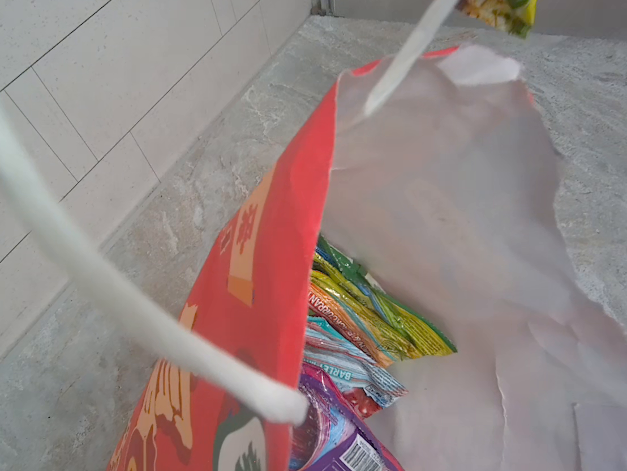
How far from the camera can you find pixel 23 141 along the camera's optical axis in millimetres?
397

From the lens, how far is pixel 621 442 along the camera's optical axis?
301mm

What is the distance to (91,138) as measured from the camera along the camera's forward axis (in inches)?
18.38

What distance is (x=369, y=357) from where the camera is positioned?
0.300m

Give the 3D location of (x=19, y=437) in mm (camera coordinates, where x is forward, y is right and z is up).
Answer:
(340, -309, -197)

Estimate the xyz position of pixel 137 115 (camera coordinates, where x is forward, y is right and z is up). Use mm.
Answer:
(519, -248, 155)

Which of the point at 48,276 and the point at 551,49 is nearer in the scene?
the point at 48,276

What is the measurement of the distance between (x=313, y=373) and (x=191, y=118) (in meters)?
0.470

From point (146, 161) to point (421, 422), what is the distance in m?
0.479

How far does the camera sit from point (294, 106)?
60.2cm

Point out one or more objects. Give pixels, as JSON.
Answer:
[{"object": "white cord handle", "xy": [63, 247]}]

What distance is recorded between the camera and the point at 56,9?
1.313ft

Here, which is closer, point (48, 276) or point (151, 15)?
point (48, 276)

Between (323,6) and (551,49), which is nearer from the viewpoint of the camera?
(551,49)

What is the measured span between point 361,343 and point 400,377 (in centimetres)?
6.4

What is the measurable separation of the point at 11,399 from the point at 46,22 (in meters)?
0.388

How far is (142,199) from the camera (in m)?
0.529

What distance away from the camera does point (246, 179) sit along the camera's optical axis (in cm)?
52.1
